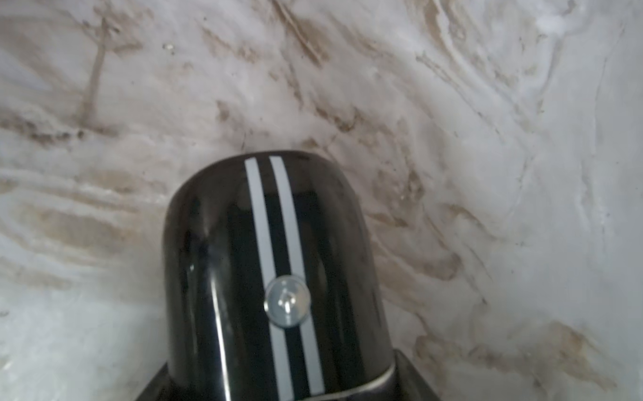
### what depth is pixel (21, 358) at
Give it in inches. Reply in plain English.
Looks like 3.2 inches.

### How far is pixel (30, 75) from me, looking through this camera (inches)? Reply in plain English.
It's 3.2 inches away.

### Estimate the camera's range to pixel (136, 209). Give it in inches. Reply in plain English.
It's 3.7 inches away.

